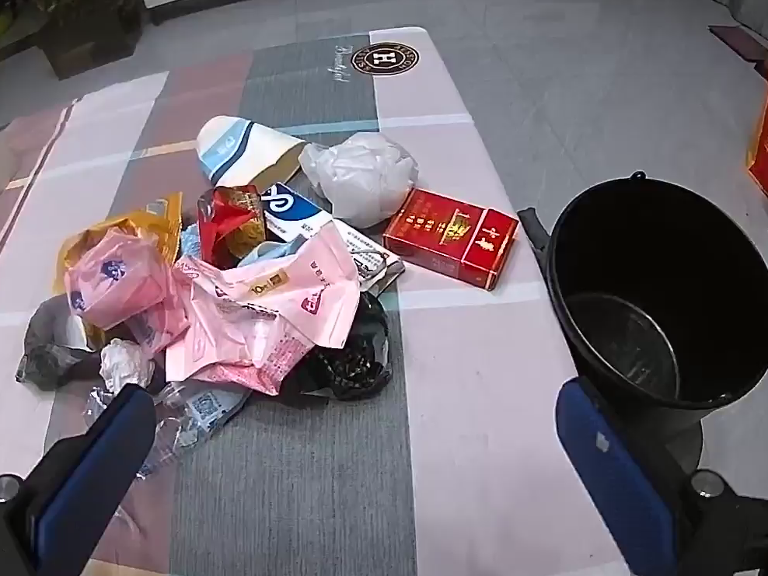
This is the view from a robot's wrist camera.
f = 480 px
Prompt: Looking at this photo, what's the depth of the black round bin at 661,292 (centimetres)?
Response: 45.1 centimetres

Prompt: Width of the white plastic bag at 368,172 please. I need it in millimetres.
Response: 71 millimetres

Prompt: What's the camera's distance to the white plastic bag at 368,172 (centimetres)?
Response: 35.0 centimetres

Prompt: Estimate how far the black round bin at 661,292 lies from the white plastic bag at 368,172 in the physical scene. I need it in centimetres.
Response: 35.7 centimetres

